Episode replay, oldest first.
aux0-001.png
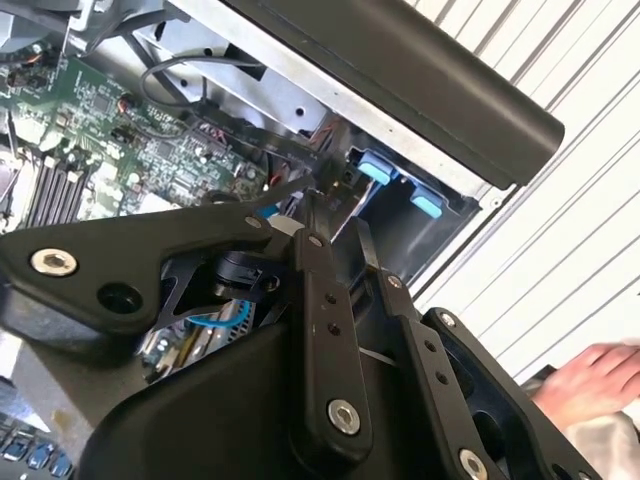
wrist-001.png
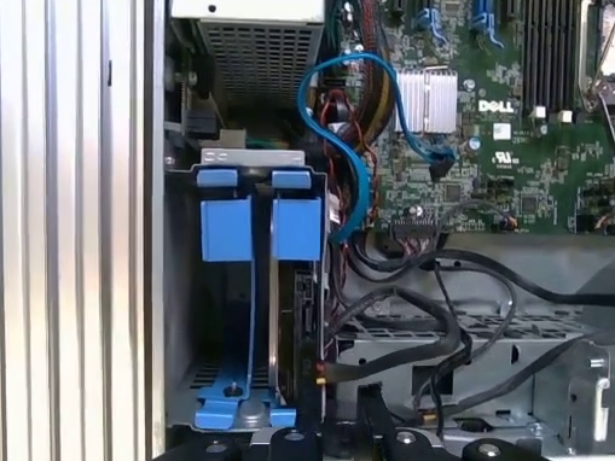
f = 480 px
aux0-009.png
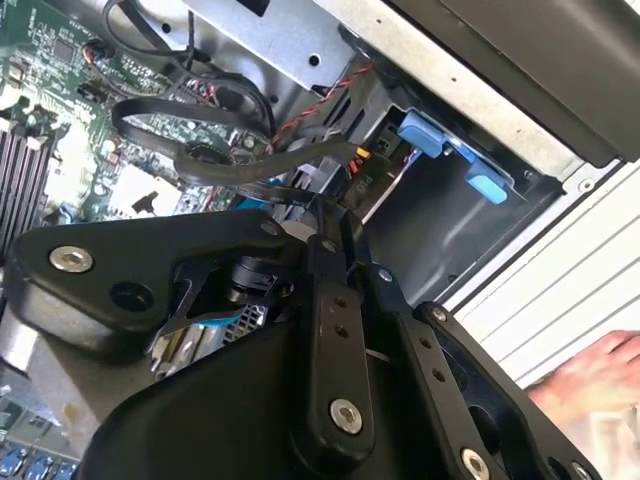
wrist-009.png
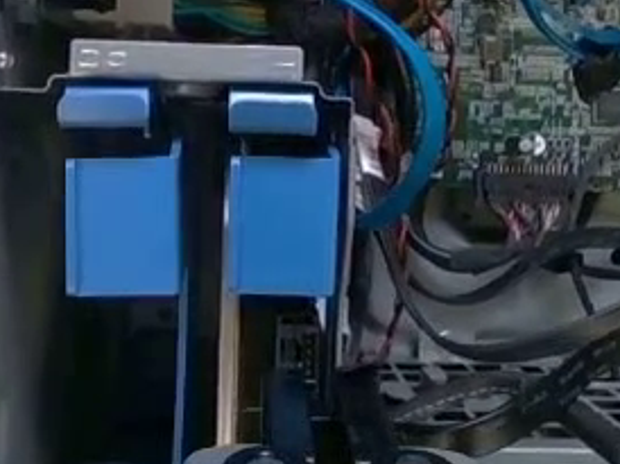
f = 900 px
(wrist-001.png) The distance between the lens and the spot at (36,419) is 336 mm.
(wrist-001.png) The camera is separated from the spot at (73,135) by 343 mm.
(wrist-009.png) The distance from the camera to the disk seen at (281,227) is 169 mm.
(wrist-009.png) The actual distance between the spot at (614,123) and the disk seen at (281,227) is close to 186 mm.
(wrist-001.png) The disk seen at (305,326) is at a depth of 212 mm.
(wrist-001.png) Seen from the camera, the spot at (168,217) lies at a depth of 200 mm.
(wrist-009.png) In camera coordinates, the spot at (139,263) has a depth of 168 mm.
